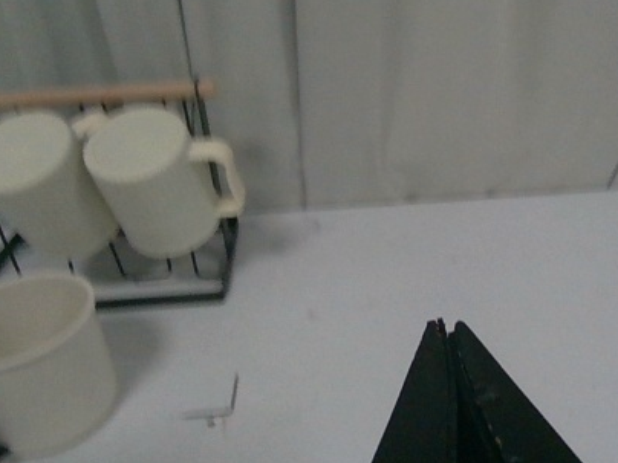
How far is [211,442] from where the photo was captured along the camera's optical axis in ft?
1.389

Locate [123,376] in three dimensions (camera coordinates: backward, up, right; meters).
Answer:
(-0.481, -0.109, -0.138)

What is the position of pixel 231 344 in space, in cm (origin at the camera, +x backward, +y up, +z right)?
(-50.1, -9.0, -6.0)

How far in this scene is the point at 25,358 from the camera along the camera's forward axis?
0.377m

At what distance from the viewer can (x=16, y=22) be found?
52.5cm

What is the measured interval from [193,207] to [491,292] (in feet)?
0.866

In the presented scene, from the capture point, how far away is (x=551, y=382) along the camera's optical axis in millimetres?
440

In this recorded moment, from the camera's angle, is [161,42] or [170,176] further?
[161,42]

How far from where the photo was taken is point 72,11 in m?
0.532

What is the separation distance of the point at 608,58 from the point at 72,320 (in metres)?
0.511

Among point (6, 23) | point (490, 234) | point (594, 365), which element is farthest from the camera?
point (490, 234)

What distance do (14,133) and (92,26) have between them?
0.441 feet

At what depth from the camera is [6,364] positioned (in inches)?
14.70

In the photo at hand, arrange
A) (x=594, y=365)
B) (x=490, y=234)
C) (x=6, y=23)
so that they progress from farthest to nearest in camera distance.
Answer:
(x=490, y=234) > (x=6, y=23) > (x=594, y=365)

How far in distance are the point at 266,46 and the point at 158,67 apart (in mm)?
99

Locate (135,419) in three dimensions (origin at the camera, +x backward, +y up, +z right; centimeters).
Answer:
(-44.5, -13.0, -11.9)

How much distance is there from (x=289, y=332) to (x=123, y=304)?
0.491 feet

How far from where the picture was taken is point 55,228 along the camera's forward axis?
1.578 ft

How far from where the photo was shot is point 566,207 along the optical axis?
63.5 centimetres

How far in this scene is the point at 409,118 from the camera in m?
0.593

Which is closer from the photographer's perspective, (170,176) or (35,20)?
(170,176)

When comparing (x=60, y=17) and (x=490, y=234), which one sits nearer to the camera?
(x=60, y=17)

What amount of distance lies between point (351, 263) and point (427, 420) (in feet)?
1.656
